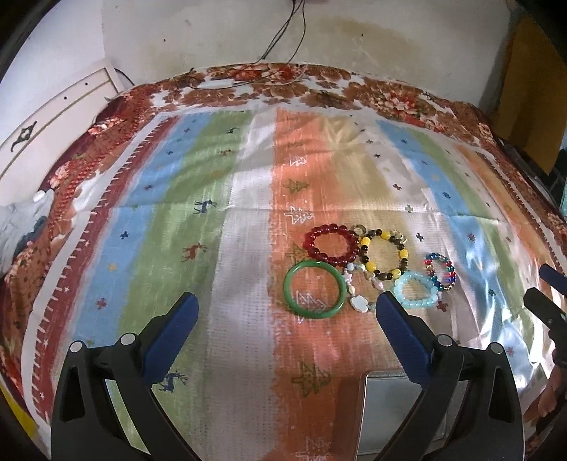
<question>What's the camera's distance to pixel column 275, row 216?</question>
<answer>12 inches.</answer>
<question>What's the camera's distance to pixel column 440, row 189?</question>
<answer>15 inches.</answer>
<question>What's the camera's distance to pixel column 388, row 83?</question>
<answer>29 inches.</answer>
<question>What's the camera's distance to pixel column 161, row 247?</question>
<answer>10 inches.</answer>
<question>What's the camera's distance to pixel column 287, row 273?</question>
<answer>10 inches.</answer>
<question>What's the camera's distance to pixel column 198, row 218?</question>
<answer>12 inches.</answer>
